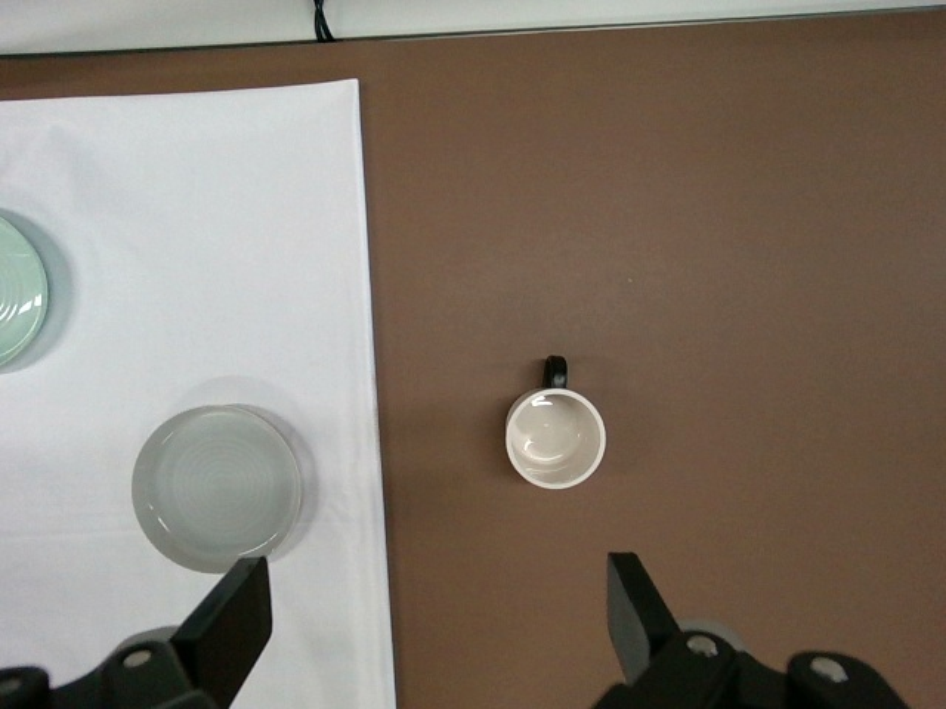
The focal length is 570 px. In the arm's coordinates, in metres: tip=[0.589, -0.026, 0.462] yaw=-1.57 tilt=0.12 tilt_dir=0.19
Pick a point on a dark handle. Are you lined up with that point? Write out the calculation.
Dark handle: at (556, 368)
Spot straight below the gripper: (472, 410)
Offset right in the image ≈ 0.088 m
Offset up in the image ≈ 0.046 m
Image right, in the arm's axes = (cos(yaw), sin(yaw)) = (cos(-1.57), sin(-1.57)) = (0.001, -1.000)
Image up, in the arm's axes = (-sin(yaw), cos(yaw)) = (1.000, 0.001)
Move = offset right × image right + offset up × image up = 0.088 × (0.001, -1.000) + 0.046 × (1.000, 0.001) = (0.046, -0.088) m
New position = tip + move = (0.589, -0.026) + (0.046, -0.088) = (0.635, -0.114) m
Distance to move = √(0.046² + (-0.088)²) = 0.099 m
Lined up (within 0.02 m)? 0.099 ≥ 0.02, so no
